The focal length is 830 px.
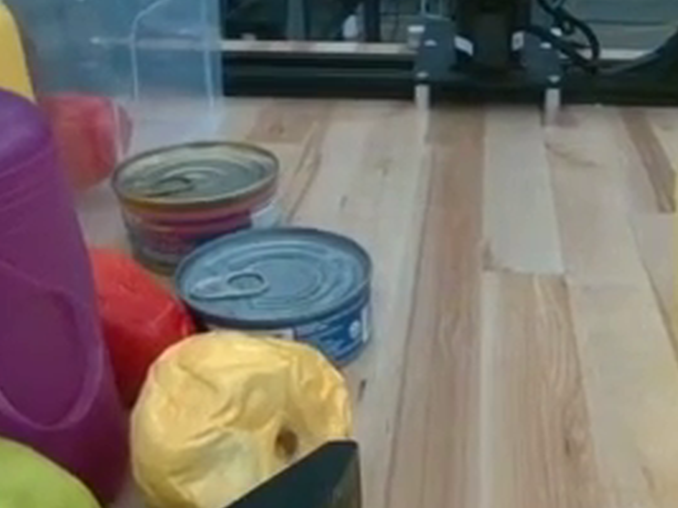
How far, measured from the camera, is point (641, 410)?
31.9 cm

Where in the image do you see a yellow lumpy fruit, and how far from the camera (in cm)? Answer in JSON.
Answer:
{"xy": [232, 417], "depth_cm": 24.7}

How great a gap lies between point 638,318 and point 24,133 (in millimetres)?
273

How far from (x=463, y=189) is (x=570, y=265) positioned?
117 millimetres

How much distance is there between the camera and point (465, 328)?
384 millimetres

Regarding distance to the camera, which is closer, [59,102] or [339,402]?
[339,402]

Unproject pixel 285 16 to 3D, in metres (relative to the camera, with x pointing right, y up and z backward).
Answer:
(-0.127, 0.618, -2.265)

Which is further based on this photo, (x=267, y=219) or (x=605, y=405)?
(x=267, y=219)

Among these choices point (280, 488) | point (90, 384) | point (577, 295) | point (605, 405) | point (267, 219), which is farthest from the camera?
point (267, 219)

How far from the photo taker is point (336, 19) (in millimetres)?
2612

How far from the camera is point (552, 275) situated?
0.42 meters

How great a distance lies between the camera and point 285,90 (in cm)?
71.9

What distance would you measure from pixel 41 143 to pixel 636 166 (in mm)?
413

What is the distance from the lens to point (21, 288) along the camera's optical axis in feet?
0.81

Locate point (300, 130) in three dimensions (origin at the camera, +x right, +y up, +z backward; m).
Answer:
(-0.025, 0.091, -0.640)

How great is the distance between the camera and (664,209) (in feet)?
1.60

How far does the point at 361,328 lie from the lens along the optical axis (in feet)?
1.21

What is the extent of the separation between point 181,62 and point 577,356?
13.46 inches
